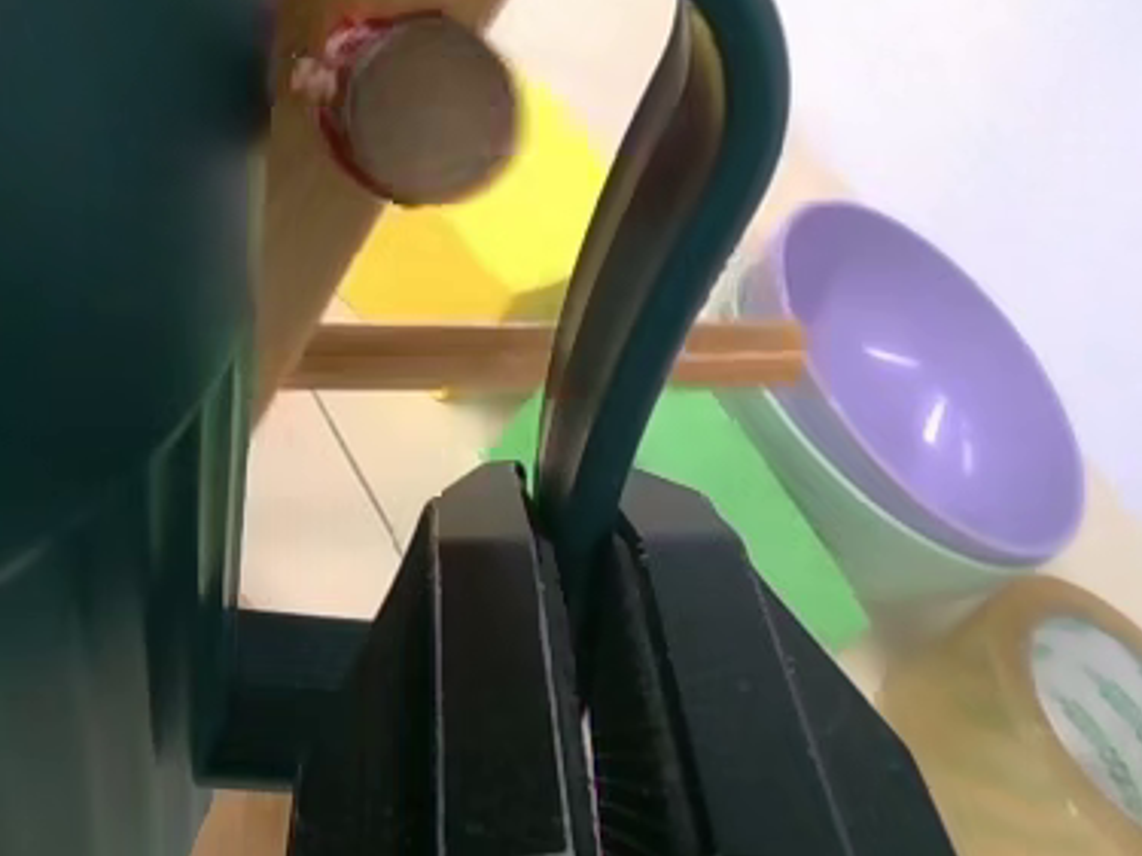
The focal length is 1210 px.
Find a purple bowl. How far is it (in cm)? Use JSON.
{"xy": [924, 400], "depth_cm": 41.5}
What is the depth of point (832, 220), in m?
0.399
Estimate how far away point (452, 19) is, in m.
0.099
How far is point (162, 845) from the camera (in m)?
0.097
